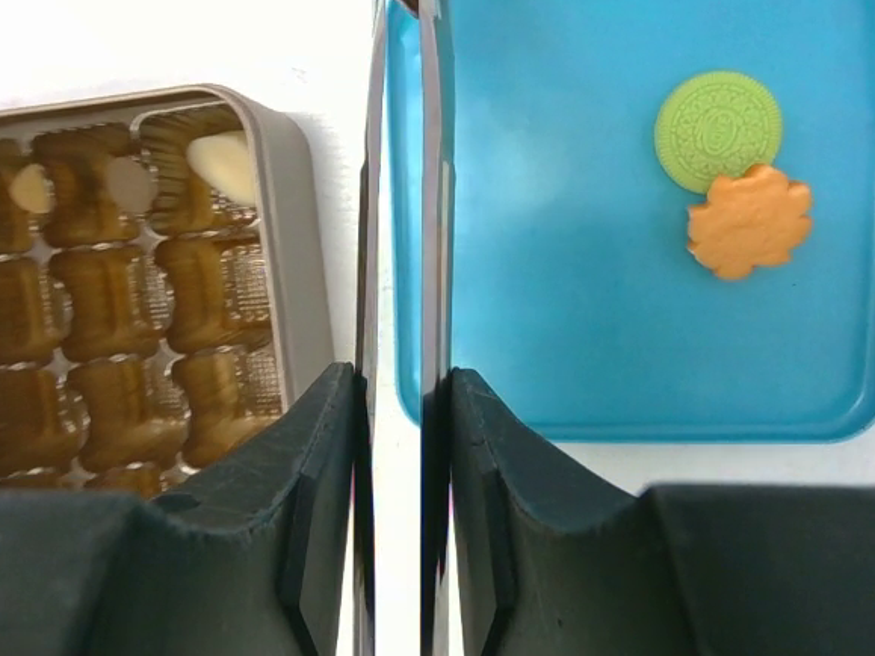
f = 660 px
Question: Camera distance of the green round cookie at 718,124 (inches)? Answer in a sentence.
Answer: From the viewpoint of this photo, the green round cookie at 718,124 is 9.3 inches away.

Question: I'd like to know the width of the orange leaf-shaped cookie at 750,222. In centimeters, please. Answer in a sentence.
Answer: Side to side, the width of the orange leaf-shaped cookie at 750,222 is about 4.3 centimeters.

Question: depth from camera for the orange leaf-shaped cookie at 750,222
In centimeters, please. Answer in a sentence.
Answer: The orange leaf-shaped cookie at 750,222 appears at a camera distance of 23.1 centimeters.

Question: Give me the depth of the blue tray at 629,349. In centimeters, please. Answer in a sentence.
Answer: Looking through the camera, the blue tray at 629,349 is about 25.9 centimeters away.

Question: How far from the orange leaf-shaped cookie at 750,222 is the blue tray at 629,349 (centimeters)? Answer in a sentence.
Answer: The distance from the blue tray at 629,349 to the orange leaf-shaped cookie at 750,222 is 6.5 centimeters.

